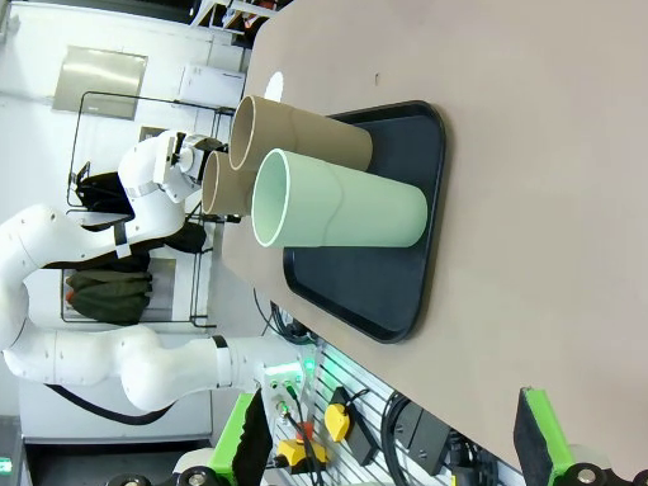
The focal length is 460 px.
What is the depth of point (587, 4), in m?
0.305
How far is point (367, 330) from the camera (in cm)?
52.3
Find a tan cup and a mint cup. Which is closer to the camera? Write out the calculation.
Tan cup: pixel (266, 124), depth: about 45.9 cm
Mint cup: pixel (311, 202), depth: about 37.7 cm
Compare the depths: 37.7 < 45.9
Closer: mint cup
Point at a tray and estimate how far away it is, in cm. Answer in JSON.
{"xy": [370, 287], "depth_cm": 54.5}
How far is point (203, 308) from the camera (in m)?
4.282
